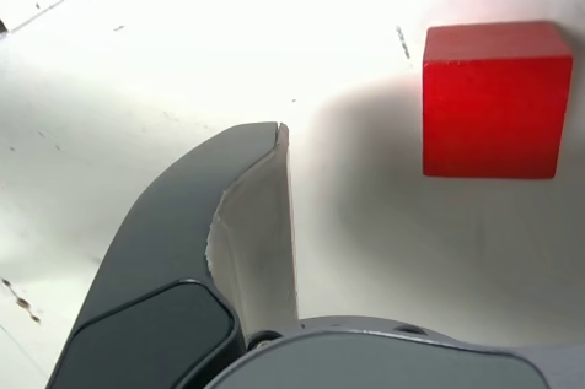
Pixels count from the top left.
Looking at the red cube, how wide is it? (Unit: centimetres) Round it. 4
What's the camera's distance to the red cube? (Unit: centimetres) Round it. 14
